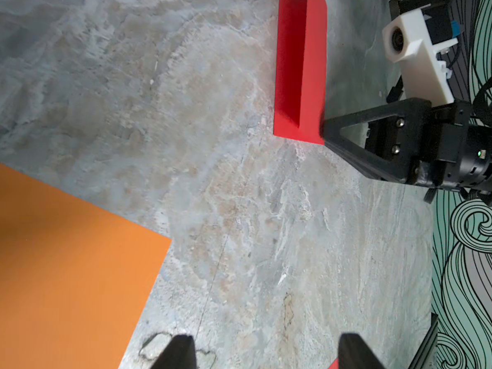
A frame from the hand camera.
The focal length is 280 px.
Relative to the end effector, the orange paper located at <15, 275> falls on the left.
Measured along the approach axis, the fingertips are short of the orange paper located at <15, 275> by 2.4 cm.
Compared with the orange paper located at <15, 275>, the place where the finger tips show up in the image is lower.
